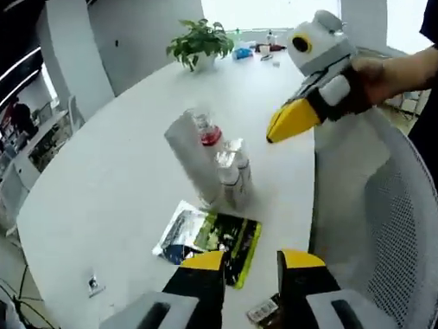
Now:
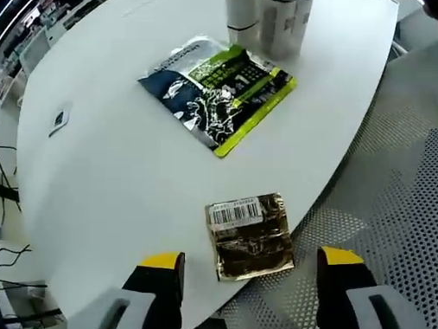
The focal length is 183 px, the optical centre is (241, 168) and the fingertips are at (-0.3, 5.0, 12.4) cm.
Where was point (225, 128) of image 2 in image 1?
[235, 270]
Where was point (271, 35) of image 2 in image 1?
[233, 200]
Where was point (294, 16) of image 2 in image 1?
[243, 183]
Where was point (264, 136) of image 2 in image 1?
[258, 266]
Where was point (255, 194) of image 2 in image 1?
[268, 297]
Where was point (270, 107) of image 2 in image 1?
[253, 248]
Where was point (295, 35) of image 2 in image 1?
[247, 189]
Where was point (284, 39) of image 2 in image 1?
[242, 196]
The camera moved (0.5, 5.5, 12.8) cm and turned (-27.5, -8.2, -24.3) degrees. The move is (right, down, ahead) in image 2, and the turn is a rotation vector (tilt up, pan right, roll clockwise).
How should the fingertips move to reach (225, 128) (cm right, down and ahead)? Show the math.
Match in image 1: (235, 270)
Lens distortion: too large to triangulate
Estimated depth ≈ 16.2 cm
Right of the camera = (x - centre x) · depth / focal length = (225 - 241) · 16.2 / 183 = -1.4 cm
Down from the camera = (y - centre y) · depth / focal length = (128 - 168) · 16.2 / 183 = -3.5 cm
From the fingertips = (right, down, depth) - fingertips = (-1.4, -3.5, 16.2) - (-0.3, 5.0, 12.4) = (-1.1, -8.5, 3.8) cm
Between the fingers? no
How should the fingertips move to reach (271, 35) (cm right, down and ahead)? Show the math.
Match in image 1: (233, 200)
Lens distortion: too large to triangulate
Estimated depth ≈ 15.7 cm
Right of the camera ≈ 3.2 cm
Down from the camera ≈ -14.1 cm
From the fingertips = (right, down, depth) - fingertips = (3.2, -14.1, 15.7) - (-0.3, 5.0, 12.4) = (3.5, -19.1, 3.3) cm
Between the fingers? no
